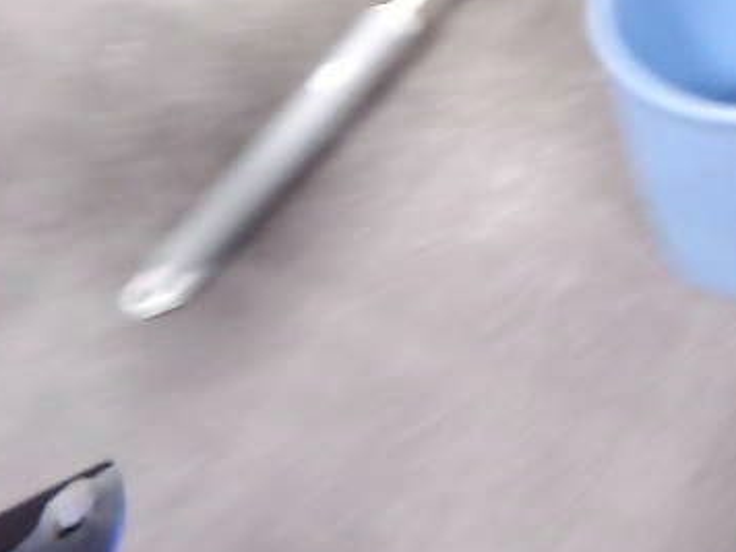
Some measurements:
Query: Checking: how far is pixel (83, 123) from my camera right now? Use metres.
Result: 0.446
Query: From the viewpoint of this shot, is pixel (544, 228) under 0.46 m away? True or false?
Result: true
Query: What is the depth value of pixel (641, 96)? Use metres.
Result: 0.227
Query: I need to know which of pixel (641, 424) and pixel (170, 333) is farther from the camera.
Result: pixel (170, 333)
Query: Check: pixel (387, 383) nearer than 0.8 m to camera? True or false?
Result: true
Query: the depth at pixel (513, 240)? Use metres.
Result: 0.343
